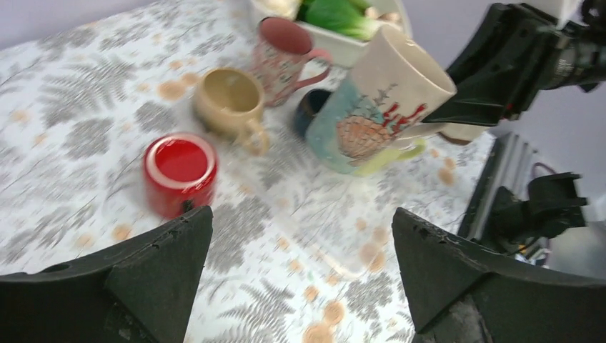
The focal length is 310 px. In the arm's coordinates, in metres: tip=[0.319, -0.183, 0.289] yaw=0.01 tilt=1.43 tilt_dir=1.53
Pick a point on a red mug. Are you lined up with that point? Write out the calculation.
Red mug: at (179, 157)
Going straight down, the gripper lands at: (229, 301)
Error right in the image: about -0.085 m
Error up in the image: about 0.137 m
Image right, in the arm's axes = (cos(yaw), sin(yaw)) = (cos(0.01), sin(0.01)) = (1.000, 0.010)
Image up, in the arm's axes = (-sin(yaw), cos(yaw)) = (-0.010, 1.000)
Move = error right * image right + error up * image up = -0.085 * (1.000, 0.010) + 0.137 * (-0.010, 1.000) = (-0.086, 0.136) m
New position = tip + move = (0.319, -0.183) + (-0.086, 0.136) = (0.233, -0.047) m
Length of the move = sqrt((-0.086)^2 + 0.136^2) = 0.161 m
Lined up (within 0.02 m)? 0.161 >= 0.02, so no
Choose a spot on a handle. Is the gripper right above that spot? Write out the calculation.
Handle: at (257, 149)
Going straight down, the gripper lands at: (229, 301)
Error right in the image: about 0.008 m
Error up in the image: about 0.193 m
Image right, in the arm's axes = (cos(yaw), sin(yaw)) = (cos(0.01), sin(0.01)) = (1.000, 0.010)
Image up, in the arm's axes = (-sin(yaw), cos(yaw)) = (-0.010, 1.000)
Move = error right * image right + error up * image up = 0.008 * (1.000, 0.010) + 0.193 * (-0.010, 1.000) = (0.006, 0.193) m
New position = tip + move = (0.319, -0.183) + (0.006, 0.193) = (0.325, 0.010) m
Length of the move = sqrt(0.006^2 + 0.193^2) = 0.193 m
Lined up (within 0.02 m)? 0.193 >= 0.02, so no
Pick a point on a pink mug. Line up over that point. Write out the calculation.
Pink mug: at (283, 53)
Going straight down, the gripper lands at: (229, 301)
Error right in the image: about 0.020 m
Error up in the image: about 0.317 m
Image right, in the arm's axes = (cos(yaw), sin(yaw)) = (cos(0.01), sin(0.01)) = (1.000, 0.010)
Image up, in the arm's axes = (-sin(yaw), cos(yaw)) = (-0.010, 1.000)
Move = error right * image right + error up * image up = 0.020 * (1.000, 0.010) + 0.317 * (-0.010, 1.000) = (0.017, 0.317) m
New position = tip + move = (0.319, -0.183) + (0.017, 0.317) = (0.336, 0.134) m
Length of the move = sqrt(0.017^2 + 0.317^2) = 0.317 m
Already lined up (within 0.02 m)? 0.317 >= 0.02, so no
